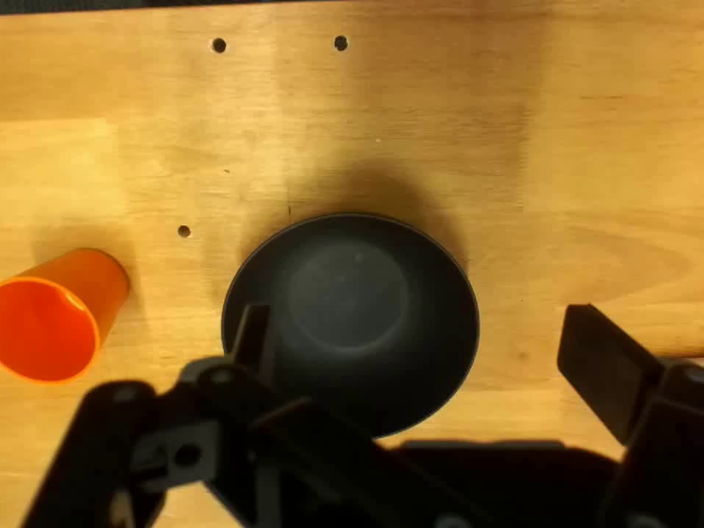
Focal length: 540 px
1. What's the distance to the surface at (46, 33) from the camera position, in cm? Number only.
34.4
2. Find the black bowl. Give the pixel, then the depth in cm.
(354, 294), 41.5 cm
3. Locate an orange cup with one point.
(61, 314)
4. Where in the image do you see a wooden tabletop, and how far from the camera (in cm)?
(619, 184), 39.2 cm
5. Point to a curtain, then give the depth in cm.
not visible
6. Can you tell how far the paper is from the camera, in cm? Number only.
not found
